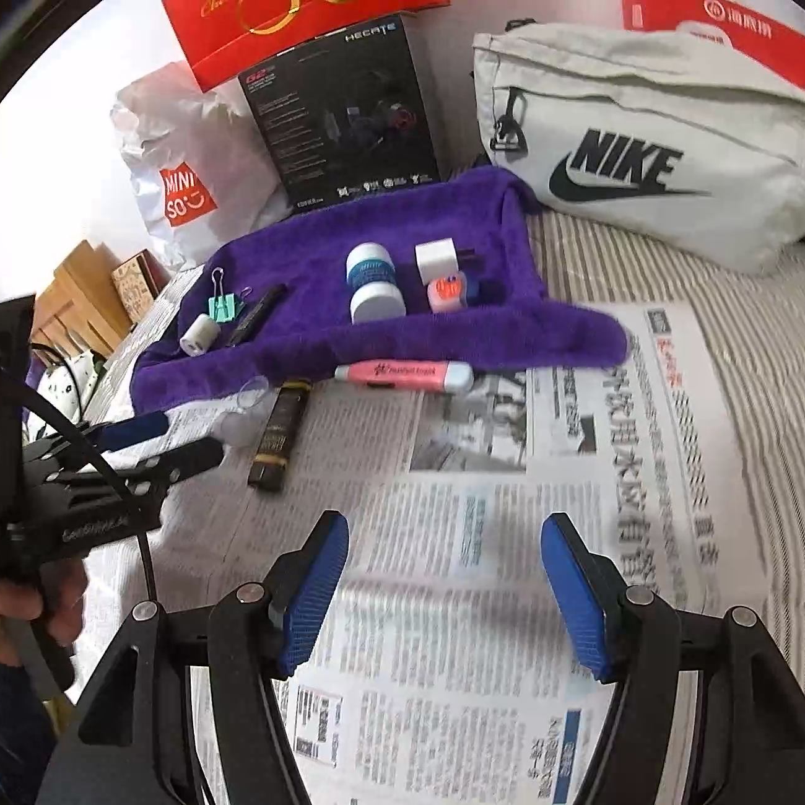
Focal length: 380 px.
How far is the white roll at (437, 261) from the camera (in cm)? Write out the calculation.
Physical size ≈ 2.9 cm
Opposite edges: (417, 266), (457, 257)
Size in pixels = sqrt((457 - 417)^2 + (266 - 257)^2) = 41 px
Depth = focal length * physical size / size in pixels = 380 * 2.9 / 41 = 26.9 cm
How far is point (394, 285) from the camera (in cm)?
24.0
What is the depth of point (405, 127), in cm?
33.5
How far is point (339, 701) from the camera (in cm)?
13.2
